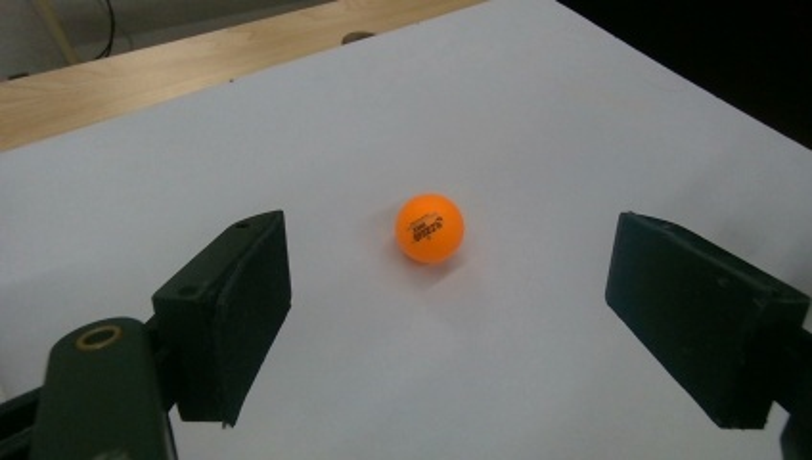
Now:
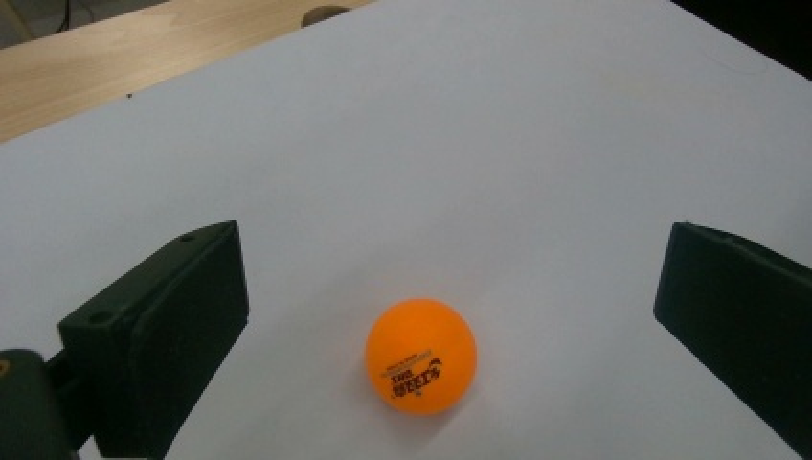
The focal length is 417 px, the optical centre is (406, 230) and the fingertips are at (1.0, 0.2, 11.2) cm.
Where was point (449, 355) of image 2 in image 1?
[447, 219]
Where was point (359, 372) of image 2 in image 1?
[388, 247]
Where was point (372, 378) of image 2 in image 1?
[399, 238]
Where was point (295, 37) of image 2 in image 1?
[330, 53]
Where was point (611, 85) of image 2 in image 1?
[569, 93]
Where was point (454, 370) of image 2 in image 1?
[450, 227]
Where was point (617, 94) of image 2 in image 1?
[573, 100]
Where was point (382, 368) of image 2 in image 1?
[407, 225]
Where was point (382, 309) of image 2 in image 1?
[405, 201]
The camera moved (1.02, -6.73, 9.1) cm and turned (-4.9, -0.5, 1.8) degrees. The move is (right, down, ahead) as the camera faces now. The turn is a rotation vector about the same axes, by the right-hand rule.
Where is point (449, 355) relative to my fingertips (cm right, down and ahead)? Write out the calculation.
Same point in image 1: (447, 219)
Lens distortion: small
With the camera's turn undone = (447, 219) rotated by (4.9, 0.5, -1.8) degrees = (450, 182)
Parallax in y = 182 - 355 = -173 px
Pixels from centre = 182 - 230 = -48 px
Depth = (focal length · move down - pixels from centre · move ahead) / parallax = (417 · (-6.73) - (-48) · 9.1) / (-173) = (-2806.41 - (-436.8)) / (-173) = -2369.61 / (-173) = 13.7 cm
Right of the camera = (x - centre x) · depth / focal length = (449 - 406) · 13.7 / 417 = 1.4 cm
Down from the camera = (y - centre y) · depth / focal length = (355 - 230) · 13.7 / 417 = 4.1 cm
Offset = (right, down, depth) - fingertips = (1.4, 4.1, 13.7) - (1.0, 0.2, 11.2) = (0.4, 3.9, 2.5) cm
Between the fingers? no
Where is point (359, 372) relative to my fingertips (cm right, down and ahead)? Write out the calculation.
Same point in image 1: (388, 247)
Lens distortion: small
With the camera's turn undone = (388, 247) rotated by (4.9, 0.5, -1.8) degrees = (392, 212)
Parallax in y = 212 - 372 = -160 px
Pixels from centre = 212 - 230 = -18 px
Depth = (focal length · move down - pixels from centre · move ahead) / parallax = (417 · (-6.73) - (-18) · 9.1) / (-160) = (-2806.41 - (-163.8)) / (-160) = -2642.61 / (-160) = 16.5 cm
Right of the camera = (x - centre x) · depth / focal length = (359 - 406) · 16.5 / 417 = -1.9 cm
Down from the camera = (y - centre y) · depth / focal length = (372 - 230) · 16.5 / 417 = 5.6 cm
Offset = (right, down, depth) - fingertips = (-1.9, 5.6, 16.5) - (1.0, 0.2, 11.2) = (-2.9, 5.4, 5.3) cm
Between the fingers? no
